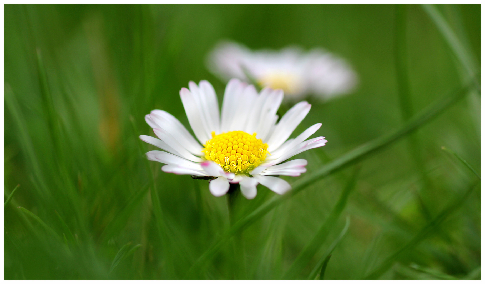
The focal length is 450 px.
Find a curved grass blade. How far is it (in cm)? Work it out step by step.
Pixel: (333, 167)
Edges: (186, 274), (469, 86)
Size in pixels = √((469 − 186)² + (274 − 86)²) = 340 px
Actual size ≈ 4.3 cm
Depth = focal length × actual size / size in pixels = 450 × 4.3 / 340 = 5.7 cm
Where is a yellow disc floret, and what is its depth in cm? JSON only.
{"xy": [236, 151], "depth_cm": 5.4}
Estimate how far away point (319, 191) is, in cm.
7.4
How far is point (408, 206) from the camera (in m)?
0.073
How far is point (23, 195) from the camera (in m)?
0.064
